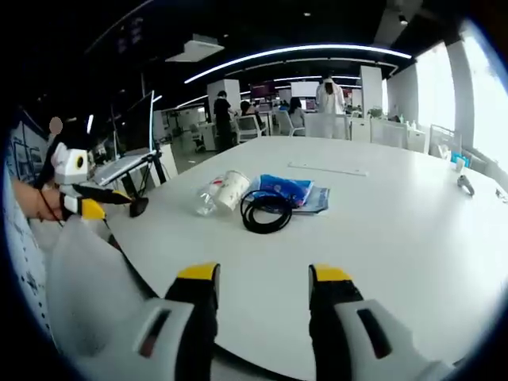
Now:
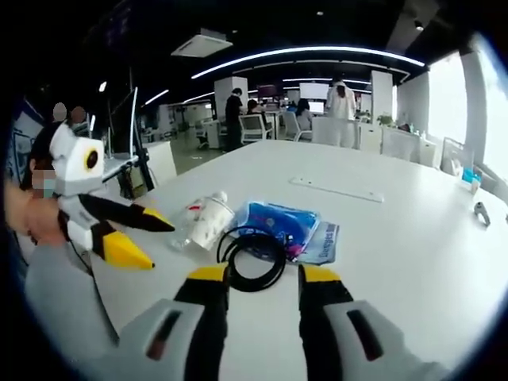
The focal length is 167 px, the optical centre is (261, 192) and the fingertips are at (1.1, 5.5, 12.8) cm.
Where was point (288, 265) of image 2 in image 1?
[294, 215]
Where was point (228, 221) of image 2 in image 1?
[245, 188]
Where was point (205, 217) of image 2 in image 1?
[230, 183]
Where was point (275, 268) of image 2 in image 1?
[284, 216]
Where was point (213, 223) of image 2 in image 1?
[236, 187]
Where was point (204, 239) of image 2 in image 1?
[229, 200]
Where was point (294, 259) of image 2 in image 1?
[297, 208]
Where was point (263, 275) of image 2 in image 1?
[275, 220]
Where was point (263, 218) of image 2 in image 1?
[272, 185]
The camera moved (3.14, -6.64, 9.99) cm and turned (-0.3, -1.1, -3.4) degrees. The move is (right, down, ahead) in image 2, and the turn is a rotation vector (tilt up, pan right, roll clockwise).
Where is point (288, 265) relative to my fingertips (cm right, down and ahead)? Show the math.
In image 1: (294, 215)
Lens distortion: too large to triangulate
Depth ≈ 25.1 cm
Right of the camera ≈ 4.5 cm
Down from the camera ≈ 11.9 cm
Offset = (right, down, depth) − fingertips = (4.5, 11.9, 25.1) − (1.1, 5.5, 12.8) = (3.4, 6.4, 12.3) cm
If I closed now, would that point be between the fingertips? no
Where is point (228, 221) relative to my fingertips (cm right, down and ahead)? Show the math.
In image 1: (245, 188)
Lens distortion: small
Corrected for the turn = (245, 188) rotated by (0.3, 1.1, 3.4) degrees = (249, 186)
Disparity in y = 186 − 221 = -35 px
Pixels from centre = 186 − 192 = -6 px
Depth = (focal length × move down − pixels from centre × move ahead) / disparity = (167 × (-6.64) − (-6) × 9.99) / (-35) = (-1108.88 − (-59.94)) / (-35) = -1048.94 / (-35) = 30.0 cm
Right of the camera ≈ -6.1 cm
Down from the camera ≈ 5.3 cm
Offset = (right, down, depth) − fingertips = (-6.1, 5.3, 30.0) − (1.1, 5.5, 12.8) = (-7.2, -0.2, 17.2) cm
If I closed now, would that point be between the fingertips? no
